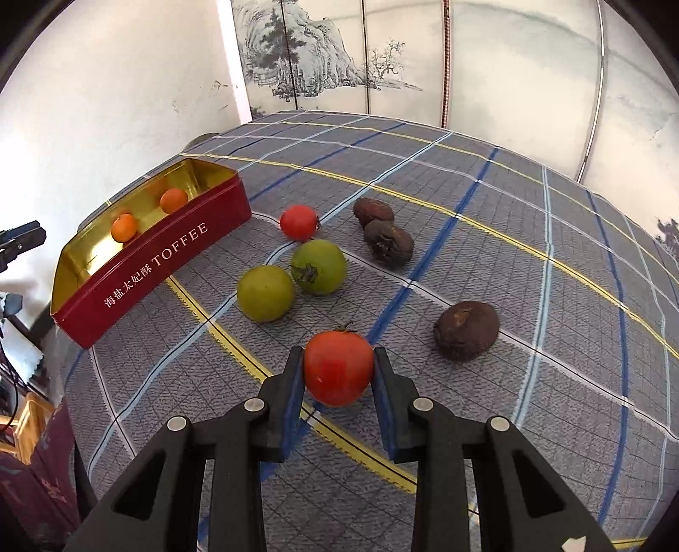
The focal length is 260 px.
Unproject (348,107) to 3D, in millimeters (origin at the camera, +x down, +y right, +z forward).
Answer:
(-913, 50, 1084)

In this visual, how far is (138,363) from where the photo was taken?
5.87 inches

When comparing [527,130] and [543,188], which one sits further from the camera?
[527,130]

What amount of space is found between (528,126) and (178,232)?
903 millimetres

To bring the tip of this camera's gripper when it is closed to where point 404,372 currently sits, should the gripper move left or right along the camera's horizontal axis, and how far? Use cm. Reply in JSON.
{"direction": "right", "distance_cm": 3.6}

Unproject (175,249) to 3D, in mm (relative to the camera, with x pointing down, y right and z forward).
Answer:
(-35, -147, 202)

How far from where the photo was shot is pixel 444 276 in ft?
0.604

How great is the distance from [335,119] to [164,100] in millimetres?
1455

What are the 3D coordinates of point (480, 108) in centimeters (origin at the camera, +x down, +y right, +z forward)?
(-57.0, 44.9, 58.9)

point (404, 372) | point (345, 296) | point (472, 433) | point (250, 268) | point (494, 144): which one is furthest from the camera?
point (494, 144)

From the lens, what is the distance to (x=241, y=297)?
15.2 cm

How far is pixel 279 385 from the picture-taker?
0.284 feet

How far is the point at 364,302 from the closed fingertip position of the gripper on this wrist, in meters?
0.054

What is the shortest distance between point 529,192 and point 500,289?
0.222m

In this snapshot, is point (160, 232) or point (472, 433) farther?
point (160, 232)

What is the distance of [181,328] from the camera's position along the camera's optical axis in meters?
0.168

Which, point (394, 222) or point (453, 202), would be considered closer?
point (394, 222)

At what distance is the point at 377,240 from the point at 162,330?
0.175 meters

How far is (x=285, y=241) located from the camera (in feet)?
0.727

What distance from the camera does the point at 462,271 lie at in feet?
0.609

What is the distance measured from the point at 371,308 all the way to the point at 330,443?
0.288ft

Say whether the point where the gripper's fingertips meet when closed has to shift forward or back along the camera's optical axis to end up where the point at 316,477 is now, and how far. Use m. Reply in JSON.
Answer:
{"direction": "back", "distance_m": 0.025}

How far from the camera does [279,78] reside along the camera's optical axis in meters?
1.156

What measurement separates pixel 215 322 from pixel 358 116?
58.9 cm

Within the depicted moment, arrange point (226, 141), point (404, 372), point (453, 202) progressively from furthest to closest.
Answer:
point (226, 141)
point (453, 202)
point (404, 372)

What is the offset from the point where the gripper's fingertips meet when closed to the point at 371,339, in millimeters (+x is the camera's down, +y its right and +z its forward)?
(-6, 19, 25)

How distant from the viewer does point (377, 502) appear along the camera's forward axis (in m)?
0.094
